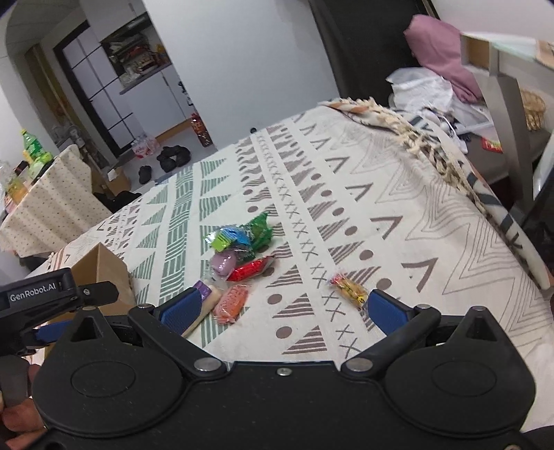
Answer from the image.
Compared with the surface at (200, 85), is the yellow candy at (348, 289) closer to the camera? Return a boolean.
true

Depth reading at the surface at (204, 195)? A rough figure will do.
53 centimeters

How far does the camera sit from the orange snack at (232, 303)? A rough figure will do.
30 centimeters

